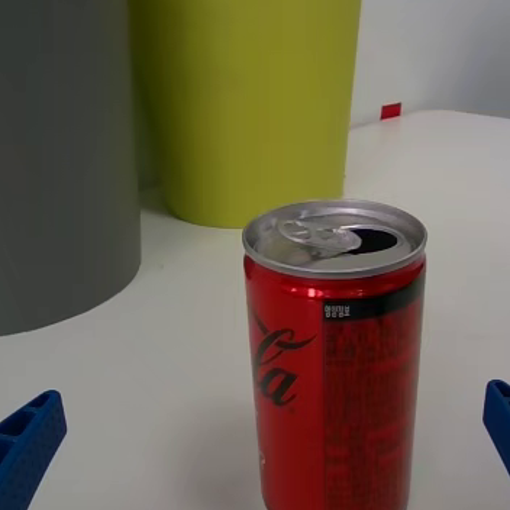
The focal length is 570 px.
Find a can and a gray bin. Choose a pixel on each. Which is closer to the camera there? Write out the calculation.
Can: pixel (335, 316), depth ≈ 14.5 cm
Gray bin: pixel (35, 161), depth ≈ 28.6 cm
Comparison: 14.5 < 28.6
Closer: can
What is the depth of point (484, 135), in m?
0.669
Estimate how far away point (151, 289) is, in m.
0.362
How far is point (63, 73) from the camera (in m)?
0.278
